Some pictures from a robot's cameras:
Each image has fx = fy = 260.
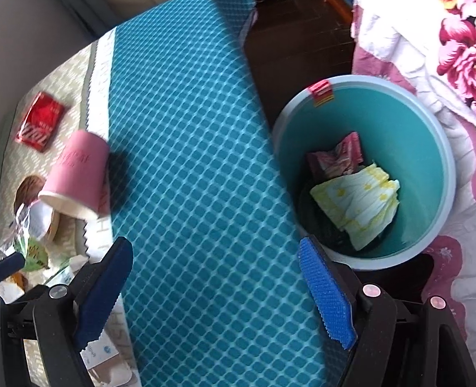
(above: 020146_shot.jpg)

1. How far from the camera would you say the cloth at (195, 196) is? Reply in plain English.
Roughly 23.4 centimetres from the viewpoint.
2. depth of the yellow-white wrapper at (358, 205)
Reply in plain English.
37.3 centimetres from the camera.
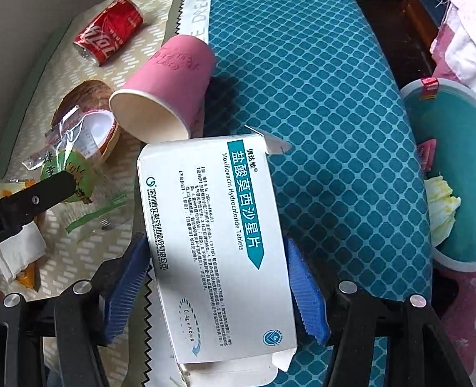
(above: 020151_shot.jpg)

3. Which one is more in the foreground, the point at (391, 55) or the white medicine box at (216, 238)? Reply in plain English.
It looks like the white medicine box at (216, 238) is nearer.
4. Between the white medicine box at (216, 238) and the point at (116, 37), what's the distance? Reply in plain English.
About 31.0 centimetres apart.
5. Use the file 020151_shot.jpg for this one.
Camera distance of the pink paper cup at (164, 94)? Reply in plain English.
Depth: 15.6 centimetres.
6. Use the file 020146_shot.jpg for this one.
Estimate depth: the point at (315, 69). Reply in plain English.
The depth is 84.2 centimetres.
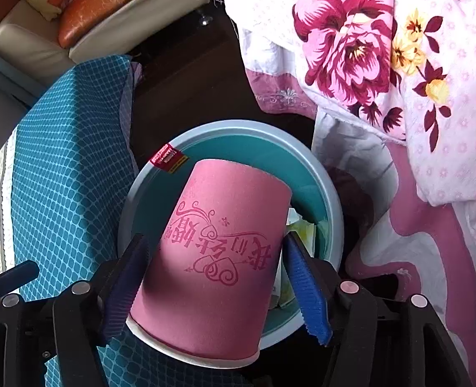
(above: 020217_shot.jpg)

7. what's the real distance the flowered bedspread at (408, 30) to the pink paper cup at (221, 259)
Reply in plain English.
Just about 18.4 centimetres.
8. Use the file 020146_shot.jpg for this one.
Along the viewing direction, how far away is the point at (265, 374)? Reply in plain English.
I'd estimate 17.4 centimetres.
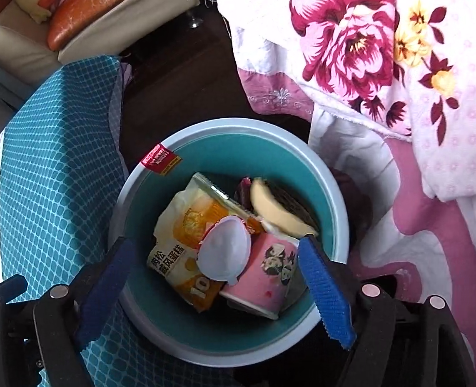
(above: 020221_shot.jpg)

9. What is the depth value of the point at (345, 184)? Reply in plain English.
Somewhere near 34.9 centimetres.
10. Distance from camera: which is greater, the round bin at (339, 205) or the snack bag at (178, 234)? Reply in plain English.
The snack bag sits farther back.
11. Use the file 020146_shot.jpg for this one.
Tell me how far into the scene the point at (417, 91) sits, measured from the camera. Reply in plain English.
Its depth is about 36.7 centimetres.
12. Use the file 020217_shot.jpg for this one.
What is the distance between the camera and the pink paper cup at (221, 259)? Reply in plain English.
I'd estimate 10.4 centimetres.
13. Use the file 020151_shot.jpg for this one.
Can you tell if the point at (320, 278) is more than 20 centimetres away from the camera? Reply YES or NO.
NO
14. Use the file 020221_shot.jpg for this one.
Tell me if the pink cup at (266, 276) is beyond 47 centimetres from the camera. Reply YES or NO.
NO
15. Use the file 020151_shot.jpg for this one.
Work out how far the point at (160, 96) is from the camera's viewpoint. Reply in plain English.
I'd estimate 15.4 centimetres.
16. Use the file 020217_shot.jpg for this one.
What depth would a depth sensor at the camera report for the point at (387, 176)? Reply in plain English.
Roughly 26.2 centimetres from the viewpoint.
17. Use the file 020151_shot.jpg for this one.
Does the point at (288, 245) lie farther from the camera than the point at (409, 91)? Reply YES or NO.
NO
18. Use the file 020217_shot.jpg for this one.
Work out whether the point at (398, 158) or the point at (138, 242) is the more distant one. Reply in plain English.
My answer is the point at (398, 158).
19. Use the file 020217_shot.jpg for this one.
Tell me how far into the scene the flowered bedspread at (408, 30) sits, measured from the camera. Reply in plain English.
Looks like 11.9 centimetres.
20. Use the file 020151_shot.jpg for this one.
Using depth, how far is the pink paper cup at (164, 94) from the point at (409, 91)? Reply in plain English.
They're about 27.0 centimetres apart.
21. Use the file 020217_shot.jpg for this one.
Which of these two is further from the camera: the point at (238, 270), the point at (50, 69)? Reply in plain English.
The point at (50, 69) is farther.
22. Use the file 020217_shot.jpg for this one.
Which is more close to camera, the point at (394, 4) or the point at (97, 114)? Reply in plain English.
the point at (394, 4)
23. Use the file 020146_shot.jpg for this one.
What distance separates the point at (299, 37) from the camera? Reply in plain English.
Maybe 89.7 centimetres.
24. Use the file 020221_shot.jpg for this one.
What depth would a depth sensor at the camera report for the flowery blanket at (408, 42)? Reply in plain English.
12.1 centimetres or so.
